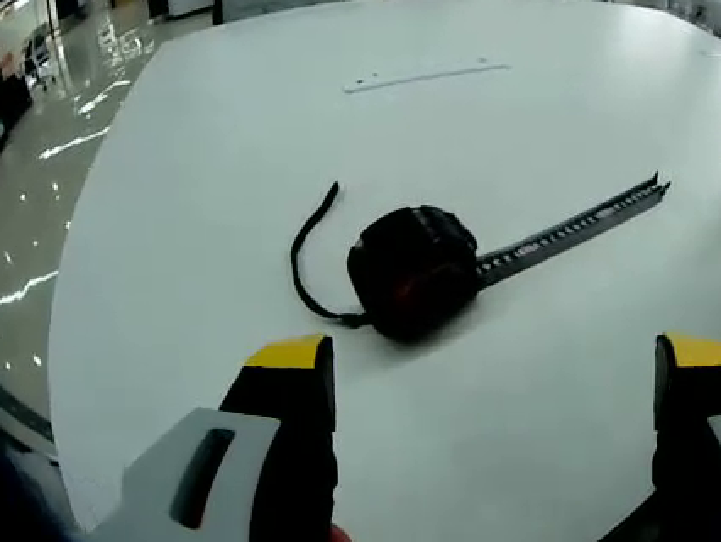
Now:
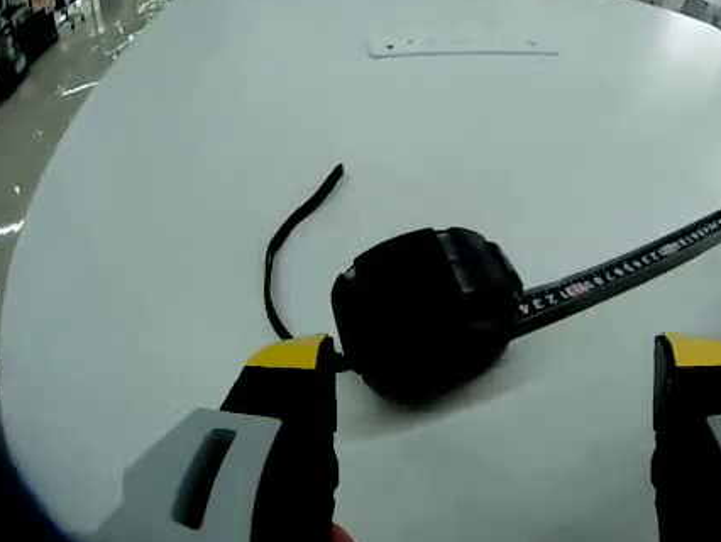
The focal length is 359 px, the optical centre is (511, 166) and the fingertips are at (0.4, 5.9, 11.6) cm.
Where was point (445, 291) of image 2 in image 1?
[423, 250]
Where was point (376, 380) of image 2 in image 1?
[382, 326]
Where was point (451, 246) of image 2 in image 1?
[422, 216]
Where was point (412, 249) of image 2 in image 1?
[398, 222]
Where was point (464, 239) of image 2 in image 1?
[430, 212]
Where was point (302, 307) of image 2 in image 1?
[323, 285]
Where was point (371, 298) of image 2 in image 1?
[376, 261]
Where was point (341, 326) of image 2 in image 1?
[356, 287]
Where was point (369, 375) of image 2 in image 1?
[378, 323]
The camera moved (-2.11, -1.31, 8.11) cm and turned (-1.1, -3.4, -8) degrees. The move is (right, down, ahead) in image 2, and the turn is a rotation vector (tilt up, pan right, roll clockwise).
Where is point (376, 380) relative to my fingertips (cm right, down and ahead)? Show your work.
In image 1: (382, 326)
Lens distortion: too large to triangulate
Estimated depth ≈ 13.3 cm
Right of the camera ≈ -6.1 cm
Down from the camera ≈ 9.6 cm
From the fingertips = (right, down, depth) − fingertips = (-6.1, 9.6, 13.3) − (0.4, 5.9, 11.6) = (-6.5, 3.7, 1.7) cm
Between the fingers? no
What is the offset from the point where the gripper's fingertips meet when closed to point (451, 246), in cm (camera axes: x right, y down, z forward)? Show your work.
In image 1: (422, 216)
Lens distortion: small
With the camera's turn undone = (422, 216) rotated by (1.1, 3.4, 8) degrees = (439, 197)
Parallax in y = 197 − 246 = -49 px
Pixels from centre = 197 − 166 = 31 px
Depth = (focal length × move down − pixels from centre × move ahead) / parallax = (359 × (-1.31) − 31 × 8.11) / (-49) = (-470.29 − 251.41) / (-49) = -721.7 / (-49) = 14.7 cm
Right of the camera = (x − centre x) × depth / focal length = (451 − 511) × 14.7 / 359 = -2.5 cm
Down from the camera = (y − centre y) × depth / focal length = (246 − 166) × 14.7 / 359 = 3.3 cm
From the fingertips = (right, down, depth) − fingertips = (-2.5, 3.3, 14.7) − (0.4, 5.9, 11.6) = (-2.9, -2.6, 3.1) cm
Between the fingers? no
